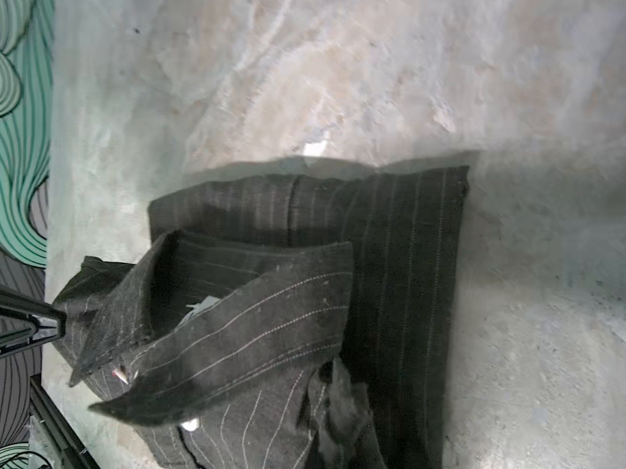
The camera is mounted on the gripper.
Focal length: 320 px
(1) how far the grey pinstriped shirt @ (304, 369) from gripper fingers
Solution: I estimate 2.8cm.
